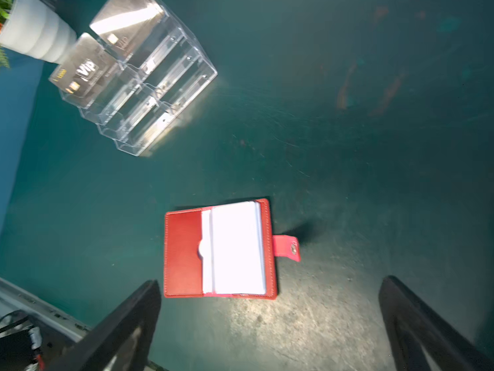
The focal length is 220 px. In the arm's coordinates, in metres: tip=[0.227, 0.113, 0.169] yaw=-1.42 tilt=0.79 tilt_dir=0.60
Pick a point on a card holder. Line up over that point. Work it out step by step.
Card holder: at (183, 255)
Where the gripper would land: (321, 257)
Gap right in the picture ≈ -0.184 m
Gap up in the picture ≈ -0.007 m
Picture right, in the arm's axes = (cos(yaw), sin(yaw)) = (cos(-1.42), sin(-1.42)) = (0.150, -0.989)
Picture up, in the arm's axes = (-sin(yaw), cos(yaw)) = (0.989, 0.150)
Move = gap right × picture right + gap up × picture up = -0.184 × (0.150, -0.989) + (-0.007) × (0.989, 0.150) = (-0.035, 0.181) m
Target = tip + move = (0.227, 0.113) + (-0.035, 0.181) = (0.192, 0.294) m
Length of the move = √((-0.035)² + 0.181²) = 0.184 m
Lined up before moving (within 0.02 m)? 0.184 ≥ 0.02, so no
